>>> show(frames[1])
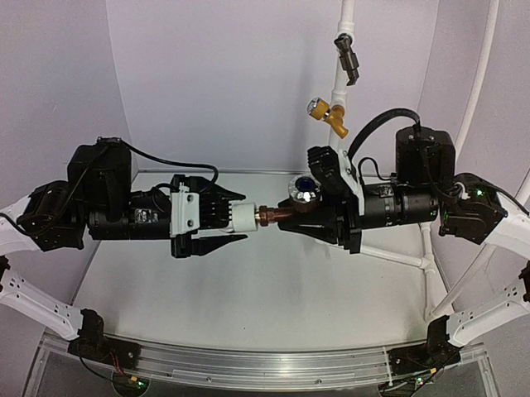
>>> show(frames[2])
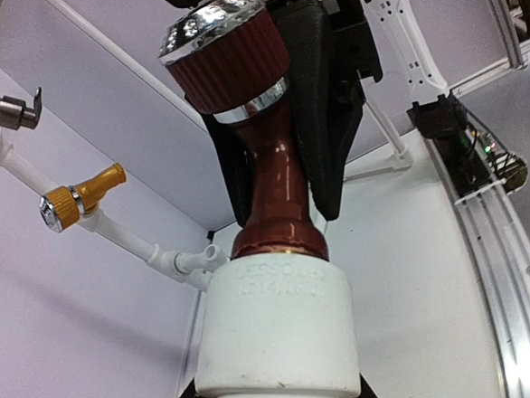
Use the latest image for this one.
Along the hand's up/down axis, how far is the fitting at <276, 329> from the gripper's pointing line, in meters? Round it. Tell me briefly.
About 0.04 m up.
